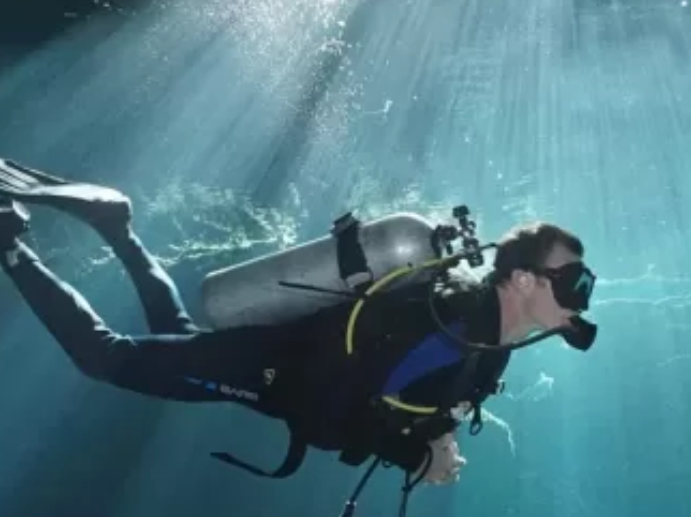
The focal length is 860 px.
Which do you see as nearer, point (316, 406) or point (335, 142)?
point (316, 406)

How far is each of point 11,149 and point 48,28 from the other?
4.25m

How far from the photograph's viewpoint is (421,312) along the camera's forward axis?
14.9 feet

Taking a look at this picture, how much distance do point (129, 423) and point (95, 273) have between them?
3913 mm

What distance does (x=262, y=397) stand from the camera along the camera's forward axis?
16.5ft

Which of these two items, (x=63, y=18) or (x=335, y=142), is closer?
(x=63, y=18)

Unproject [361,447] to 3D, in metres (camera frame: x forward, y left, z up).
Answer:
(4.76, -0.09, -1.05)

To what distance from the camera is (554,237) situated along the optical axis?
14.9 feet

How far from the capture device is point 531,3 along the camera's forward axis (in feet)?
45.7

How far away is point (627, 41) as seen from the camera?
16.0 m

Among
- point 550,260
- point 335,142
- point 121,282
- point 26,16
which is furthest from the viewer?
point 121,282

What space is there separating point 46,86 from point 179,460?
985cm

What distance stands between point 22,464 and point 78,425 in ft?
4.87

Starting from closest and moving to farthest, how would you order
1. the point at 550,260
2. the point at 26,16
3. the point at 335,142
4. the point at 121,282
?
the point at 550,260 < the point at 26,16 < the point at 335,142 < the point at 121,282

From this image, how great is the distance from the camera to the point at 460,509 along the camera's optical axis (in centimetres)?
2977

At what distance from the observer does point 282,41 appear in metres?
13.3

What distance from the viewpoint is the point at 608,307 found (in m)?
51.7

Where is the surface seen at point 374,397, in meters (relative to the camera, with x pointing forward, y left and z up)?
(4.61, -0.15, -0.75)

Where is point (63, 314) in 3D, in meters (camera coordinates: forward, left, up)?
(5.34, 1.77, -0.35)

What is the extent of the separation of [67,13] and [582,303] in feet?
29.9

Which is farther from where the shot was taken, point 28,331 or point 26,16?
point 28,331

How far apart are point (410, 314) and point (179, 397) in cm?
177

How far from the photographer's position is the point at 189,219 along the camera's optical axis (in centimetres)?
2025
